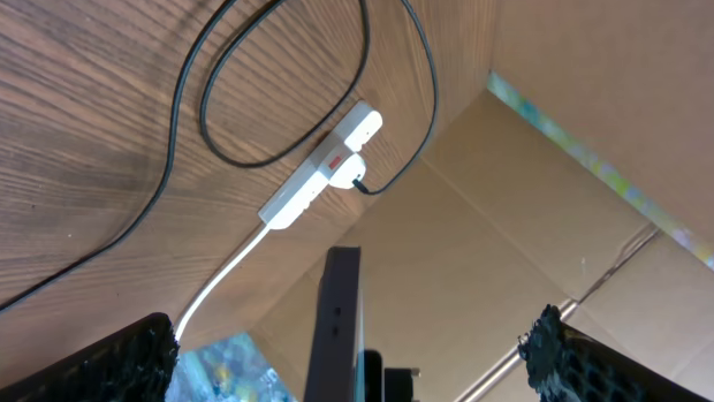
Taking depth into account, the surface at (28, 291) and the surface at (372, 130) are 39 centimetres apart.
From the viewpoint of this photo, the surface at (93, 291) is 37 centimetres away.
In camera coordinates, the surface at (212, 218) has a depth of 43 centimetres.
